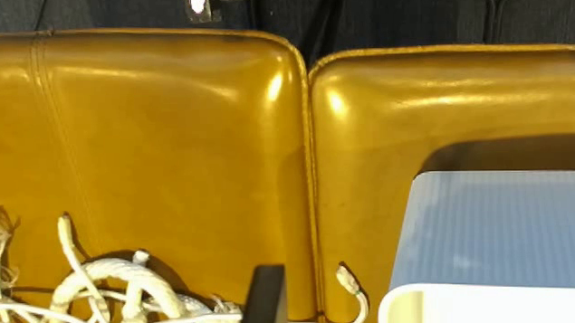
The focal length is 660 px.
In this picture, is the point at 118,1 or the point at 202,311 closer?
the point at 202,311

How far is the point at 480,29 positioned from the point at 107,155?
77.1 cm

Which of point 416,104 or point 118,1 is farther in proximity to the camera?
point 118,1

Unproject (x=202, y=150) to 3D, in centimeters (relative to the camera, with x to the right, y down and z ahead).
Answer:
(-6.9, -0.8, 56.1)

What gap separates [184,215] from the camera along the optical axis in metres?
0.599

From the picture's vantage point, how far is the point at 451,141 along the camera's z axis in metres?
0.510

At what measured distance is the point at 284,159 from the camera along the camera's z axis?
54.5 cm

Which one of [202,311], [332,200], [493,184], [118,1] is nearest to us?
[493,184]

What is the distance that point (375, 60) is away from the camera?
19.96 inches

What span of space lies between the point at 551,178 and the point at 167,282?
0.363 metres

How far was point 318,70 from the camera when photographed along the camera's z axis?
51.6cm

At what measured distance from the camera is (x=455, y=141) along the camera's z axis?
50.9 cm

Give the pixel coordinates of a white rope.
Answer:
(110, 266)

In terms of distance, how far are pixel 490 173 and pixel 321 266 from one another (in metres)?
0.173

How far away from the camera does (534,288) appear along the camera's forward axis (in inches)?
14.63

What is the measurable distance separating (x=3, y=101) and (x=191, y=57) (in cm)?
17.2

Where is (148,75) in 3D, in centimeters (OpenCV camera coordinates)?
(-10.8, -6.6, 54.1)

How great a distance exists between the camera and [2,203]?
635 mm
